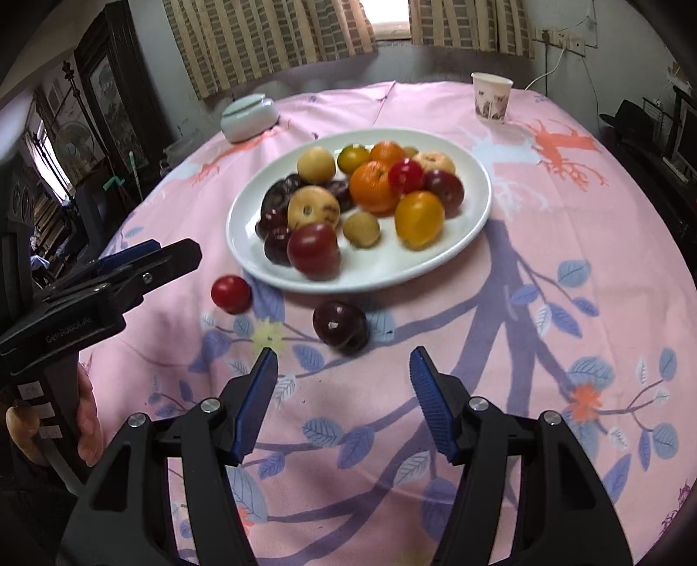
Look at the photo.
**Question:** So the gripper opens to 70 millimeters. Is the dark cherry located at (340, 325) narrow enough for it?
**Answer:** Yep.

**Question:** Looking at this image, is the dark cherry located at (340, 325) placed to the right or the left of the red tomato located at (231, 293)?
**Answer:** right

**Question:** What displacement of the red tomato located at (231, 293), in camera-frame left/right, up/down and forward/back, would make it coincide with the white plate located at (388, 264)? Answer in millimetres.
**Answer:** 123 right, then 22 up, then 3 forward

